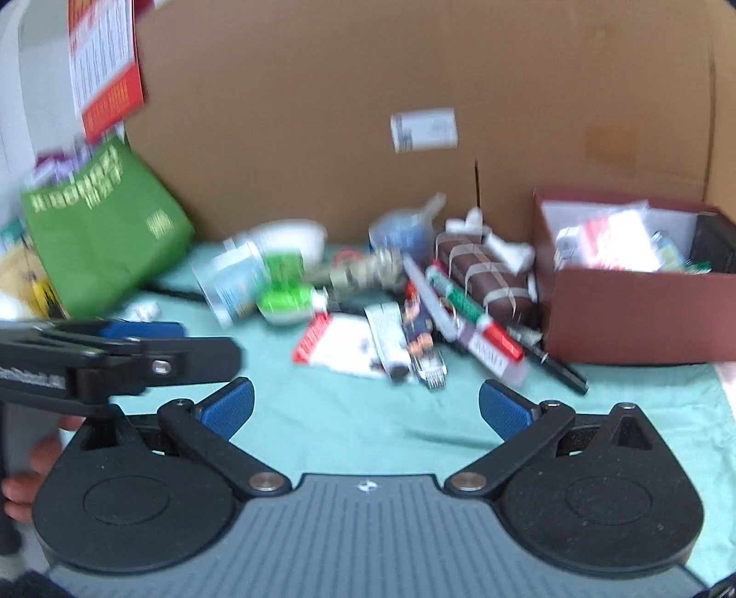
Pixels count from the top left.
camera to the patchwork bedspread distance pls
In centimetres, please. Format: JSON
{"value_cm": null}

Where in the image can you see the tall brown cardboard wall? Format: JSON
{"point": [368, 92]}

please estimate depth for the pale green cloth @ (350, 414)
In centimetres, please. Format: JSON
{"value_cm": 27.9}

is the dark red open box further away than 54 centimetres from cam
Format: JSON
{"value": false}

